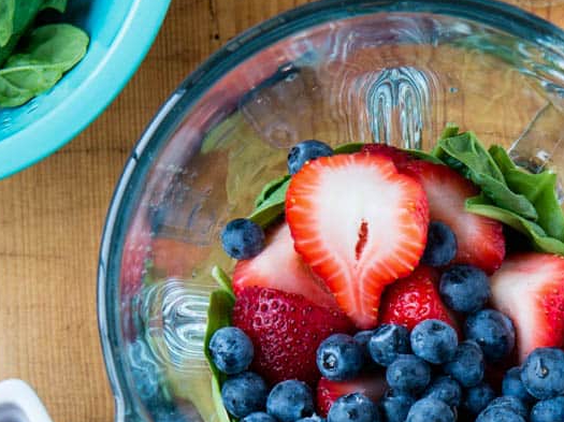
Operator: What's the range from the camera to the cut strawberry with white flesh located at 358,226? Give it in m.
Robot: 0.487 metres.
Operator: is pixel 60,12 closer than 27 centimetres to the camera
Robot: No.
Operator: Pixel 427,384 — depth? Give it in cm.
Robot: 48.5 centimetres.
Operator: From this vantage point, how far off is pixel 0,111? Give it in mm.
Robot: 542 millimetres.
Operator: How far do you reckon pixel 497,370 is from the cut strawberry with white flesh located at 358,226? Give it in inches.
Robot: 2.1 inches.
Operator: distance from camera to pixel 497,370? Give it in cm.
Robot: 50.1 centimetres.
